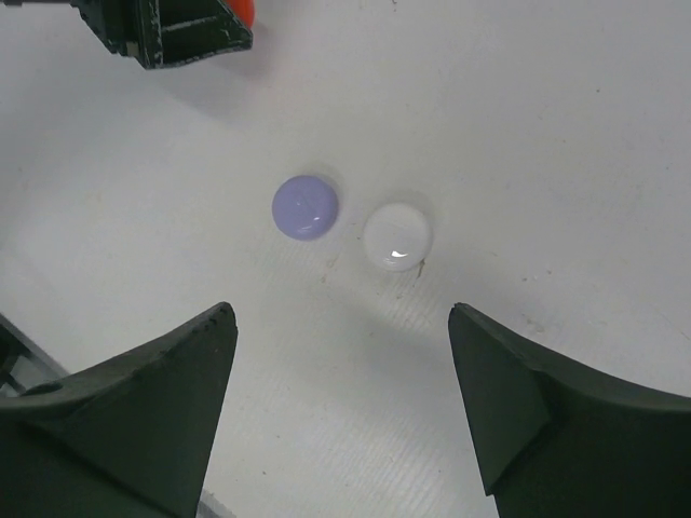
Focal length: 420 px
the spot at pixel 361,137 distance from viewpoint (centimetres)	33
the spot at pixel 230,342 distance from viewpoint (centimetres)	14
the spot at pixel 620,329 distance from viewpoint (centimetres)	27
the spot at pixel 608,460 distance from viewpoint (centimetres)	6
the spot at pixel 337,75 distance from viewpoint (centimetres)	34
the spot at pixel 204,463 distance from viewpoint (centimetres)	12
